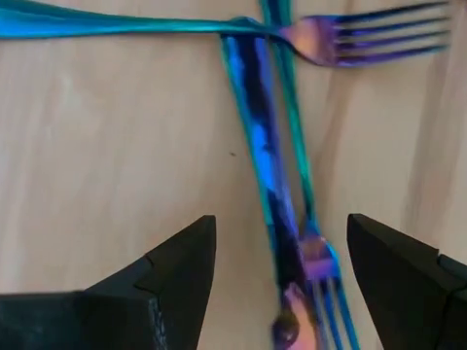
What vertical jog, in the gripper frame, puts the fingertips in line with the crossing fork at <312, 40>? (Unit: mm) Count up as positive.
+66
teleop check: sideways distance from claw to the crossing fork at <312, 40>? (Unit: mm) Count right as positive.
+17
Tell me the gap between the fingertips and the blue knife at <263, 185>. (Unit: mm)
34
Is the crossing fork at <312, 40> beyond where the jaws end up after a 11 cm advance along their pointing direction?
Nope.
